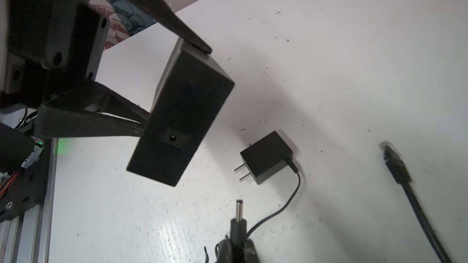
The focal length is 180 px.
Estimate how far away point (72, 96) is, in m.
0.125
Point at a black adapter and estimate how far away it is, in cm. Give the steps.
Pixel: (268, 155)
Opposite edges: (257, 141), (268, 177)
Size in pixels = √((268 - 257)² + (177 - 141)²) = 38 px
True size ≈ 4.0 cm
Depth = focal length · true size / size in pixels = 180 · 4.0 / 38 = 18.9 cm
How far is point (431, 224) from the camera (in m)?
0.159
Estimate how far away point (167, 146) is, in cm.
9.4
